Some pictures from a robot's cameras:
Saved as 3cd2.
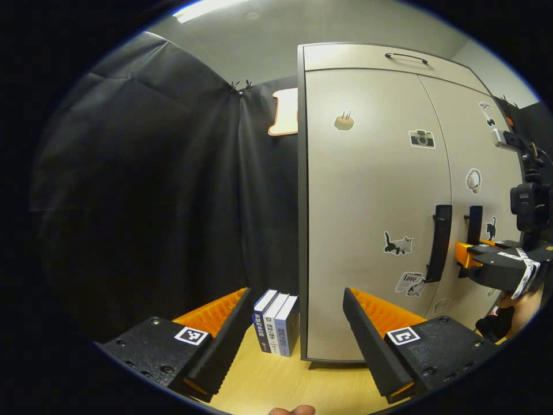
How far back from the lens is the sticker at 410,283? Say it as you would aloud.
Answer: twenty-four centimetres
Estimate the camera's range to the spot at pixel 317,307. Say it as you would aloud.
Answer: thirty centimetres
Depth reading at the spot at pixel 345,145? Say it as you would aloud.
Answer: twenty-seven centimetres
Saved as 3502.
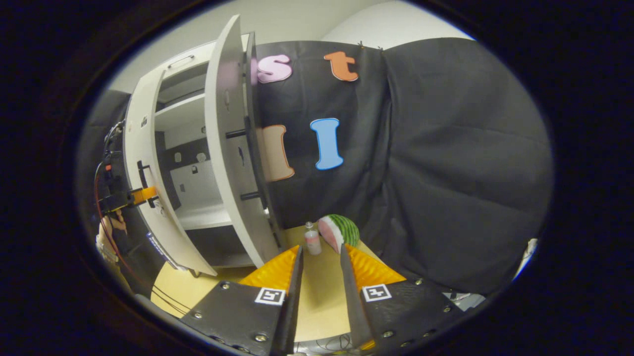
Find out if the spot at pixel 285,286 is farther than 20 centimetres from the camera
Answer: no
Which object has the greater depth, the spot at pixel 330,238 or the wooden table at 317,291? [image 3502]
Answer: the spot at pixel 330,238
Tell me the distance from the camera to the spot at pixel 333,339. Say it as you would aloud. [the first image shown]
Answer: thirty centimetres
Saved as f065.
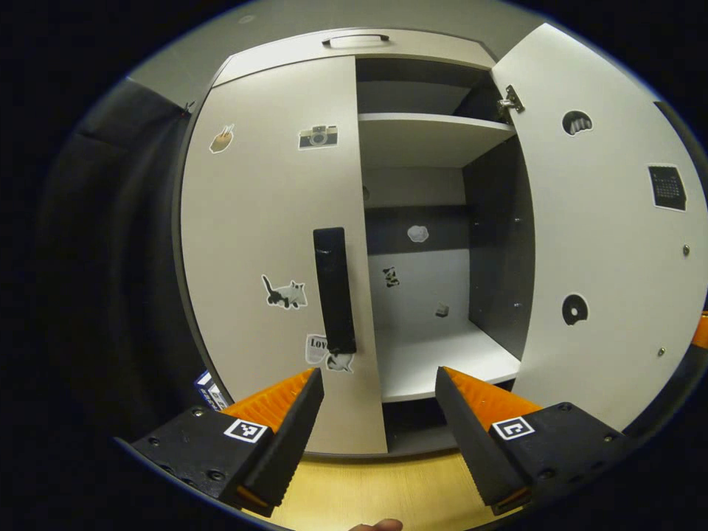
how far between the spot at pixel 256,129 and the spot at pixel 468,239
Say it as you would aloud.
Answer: fifty-two centimetres
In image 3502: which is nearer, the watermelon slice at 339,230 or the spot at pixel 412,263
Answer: the watermelon slice at 339,230
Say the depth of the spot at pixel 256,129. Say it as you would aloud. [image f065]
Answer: twenty-four centimetres
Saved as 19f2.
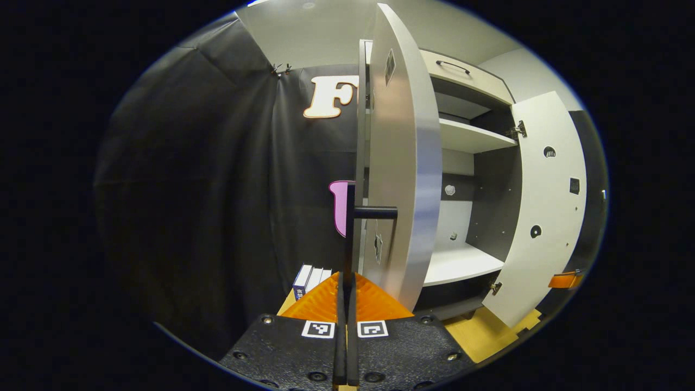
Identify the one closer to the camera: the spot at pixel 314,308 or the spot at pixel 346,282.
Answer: the spot at pixel 314,308
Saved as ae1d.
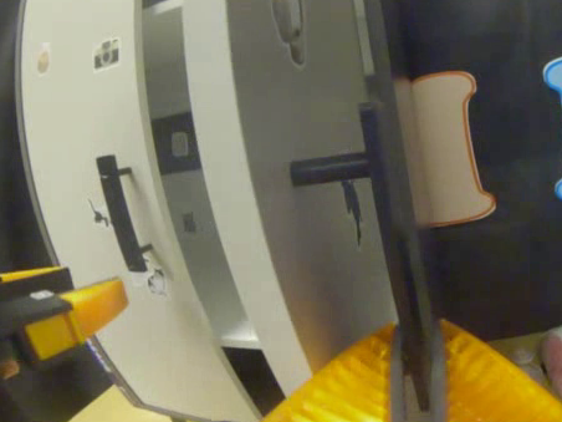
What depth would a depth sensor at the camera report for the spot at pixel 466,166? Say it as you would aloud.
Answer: sixty-two centimetres
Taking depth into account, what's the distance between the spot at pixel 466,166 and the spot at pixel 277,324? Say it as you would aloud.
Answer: sixty centimetres
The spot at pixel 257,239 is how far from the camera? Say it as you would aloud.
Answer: twelve centimetres
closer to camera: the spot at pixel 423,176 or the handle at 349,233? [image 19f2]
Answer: the spot at pixel 423,176
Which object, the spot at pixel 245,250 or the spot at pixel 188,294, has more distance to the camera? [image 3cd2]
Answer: the spot at pixel 245,250
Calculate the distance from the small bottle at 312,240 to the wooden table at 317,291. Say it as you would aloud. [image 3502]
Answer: twenty-seven centimetres
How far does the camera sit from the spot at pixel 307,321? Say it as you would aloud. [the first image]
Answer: thirty-two centimetres
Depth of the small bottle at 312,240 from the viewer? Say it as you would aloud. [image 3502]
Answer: sixty-seven centimetres
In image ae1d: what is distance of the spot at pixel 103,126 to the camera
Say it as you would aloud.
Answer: forty-three centimetres
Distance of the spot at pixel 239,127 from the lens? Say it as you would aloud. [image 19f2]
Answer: twenty-three centimetres
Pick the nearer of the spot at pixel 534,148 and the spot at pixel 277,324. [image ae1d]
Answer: the spot at pixel 277,324
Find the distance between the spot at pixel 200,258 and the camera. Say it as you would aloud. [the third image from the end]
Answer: twenty-seven centimetres
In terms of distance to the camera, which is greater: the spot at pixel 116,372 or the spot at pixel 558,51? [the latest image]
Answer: the spot at pixel 116,372
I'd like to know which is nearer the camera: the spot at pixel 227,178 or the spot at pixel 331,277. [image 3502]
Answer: the spot at pixel 227,178
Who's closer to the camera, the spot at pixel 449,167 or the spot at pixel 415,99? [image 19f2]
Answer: the spot at pixel 415,99
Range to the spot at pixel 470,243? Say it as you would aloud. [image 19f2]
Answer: twenty-one centimetres
